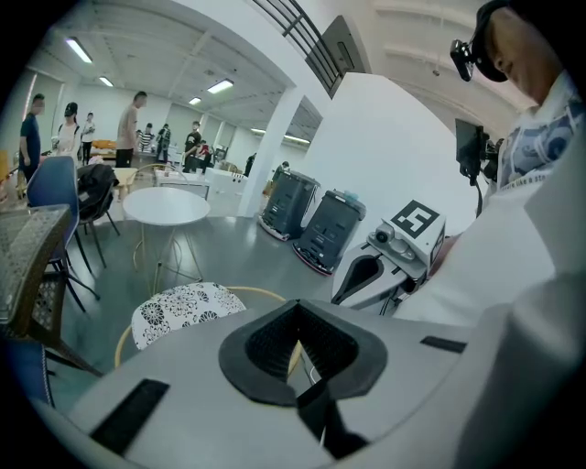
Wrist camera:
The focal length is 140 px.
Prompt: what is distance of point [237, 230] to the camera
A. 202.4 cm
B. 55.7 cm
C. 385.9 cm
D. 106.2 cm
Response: A.

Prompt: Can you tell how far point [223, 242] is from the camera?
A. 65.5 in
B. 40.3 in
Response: A.

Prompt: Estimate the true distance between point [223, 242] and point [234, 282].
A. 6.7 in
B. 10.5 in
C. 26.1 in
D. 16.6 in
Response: C.

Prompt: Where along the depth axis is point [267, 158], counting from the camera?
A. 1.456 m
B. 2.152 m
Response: B.

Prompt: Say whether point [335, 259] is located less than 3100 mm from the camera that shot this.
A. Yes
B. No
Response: A.

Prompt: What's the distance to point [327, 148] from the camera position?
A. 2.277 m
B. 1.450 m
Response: A.

